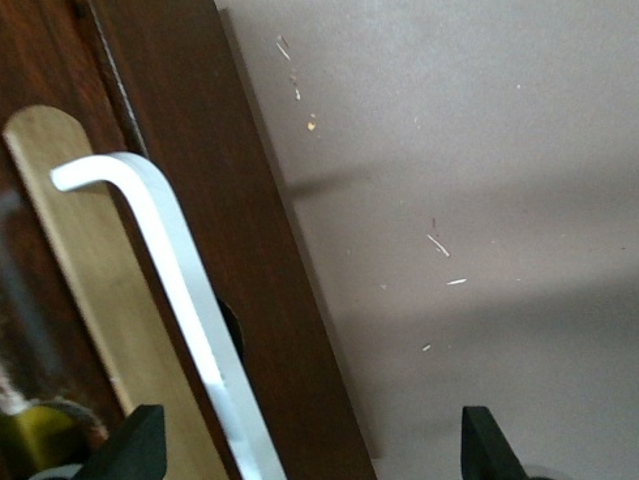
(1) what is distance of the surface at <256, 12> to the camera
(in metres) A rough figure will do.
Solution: I'd estimate 0.28 m.
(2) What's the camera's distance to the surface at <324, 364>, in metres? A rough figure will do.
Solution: The camera is 0.31 m from the surface at <324, 364>.
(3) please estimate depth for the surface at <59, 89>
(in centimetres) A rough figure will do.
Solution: Somewhere near 18 cm.
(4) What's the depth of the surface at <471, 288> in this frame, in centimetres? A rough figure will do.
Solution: The camera is 29 cm from the surface at <471, 288>.
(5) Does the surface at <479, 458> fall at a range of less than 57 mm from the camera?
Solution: No
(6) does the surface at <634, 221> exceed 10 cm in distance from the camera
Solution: Yes
